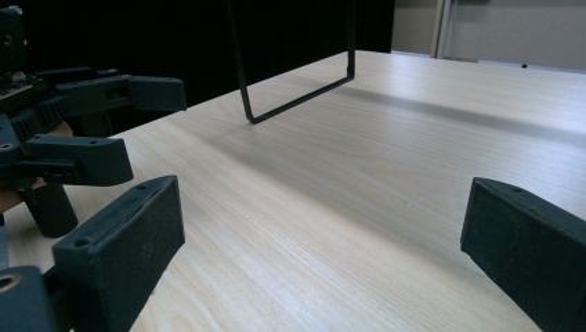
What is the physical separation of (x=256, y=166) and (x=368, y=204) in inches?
4.40

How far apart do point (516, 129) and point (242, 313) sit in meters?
0.301

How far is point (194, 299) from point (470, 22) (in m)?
1.738

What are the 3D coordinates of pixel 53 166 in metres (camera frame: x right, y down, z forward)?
(-0.109, 0.000, 0.136)

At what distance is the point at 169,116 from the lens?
1.355ft

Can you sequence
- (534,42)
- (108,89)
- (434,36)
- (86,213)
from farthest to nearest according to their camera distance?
(434,36) > (534,42) > (86,213) > (108,89)

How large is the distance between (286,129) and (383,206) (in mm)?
160

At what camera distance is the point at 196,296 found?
6.77 inches

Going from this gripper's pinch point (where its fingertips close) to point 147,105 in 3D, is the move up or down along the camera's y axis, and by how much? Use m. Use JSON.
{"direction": "up", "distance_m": 0.053}

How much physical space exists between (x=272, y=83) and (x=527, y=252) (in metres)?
0.459

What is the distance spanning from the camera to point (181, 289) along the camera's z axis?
17.6cm

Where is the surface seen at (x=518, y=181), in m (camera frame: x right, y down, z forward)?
(0.171, 0.012, 0.226)

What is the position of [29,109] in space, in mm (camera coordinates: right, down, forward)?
(-156, -33, 177)

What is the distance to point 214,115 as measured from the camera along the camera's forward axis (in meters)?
0.402

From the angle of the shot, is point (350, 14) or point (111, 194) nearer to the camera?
point (111, 194)

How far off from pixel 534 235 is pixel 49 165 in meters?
0.177

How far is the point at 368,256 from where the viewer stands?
183 mm

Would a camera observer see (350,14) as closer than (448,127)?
No

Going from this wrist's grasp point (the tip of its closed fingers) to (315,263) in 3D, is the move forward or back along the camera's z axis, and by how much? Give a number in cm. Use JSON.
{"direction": "forward", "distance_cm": 7.1}

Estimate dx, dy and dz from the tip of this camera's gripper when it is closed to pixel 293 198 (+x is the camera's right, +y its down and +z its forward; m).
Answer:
(-0.008, 0.019, 0.125)

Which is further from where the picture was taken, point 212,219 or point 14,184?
point 212,219

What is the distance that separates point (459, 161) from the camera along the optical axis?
0.256 metres

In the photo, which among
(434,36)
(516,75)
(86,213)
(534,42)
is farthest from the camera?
(434,36)

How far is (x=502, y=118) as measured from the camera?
0.312 m

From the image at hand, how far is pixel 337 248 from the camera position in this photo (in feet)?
0.625

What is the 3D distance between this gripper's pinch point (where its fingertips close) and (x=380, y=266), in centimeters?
9.3

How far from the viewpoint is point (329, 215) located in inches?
8.55
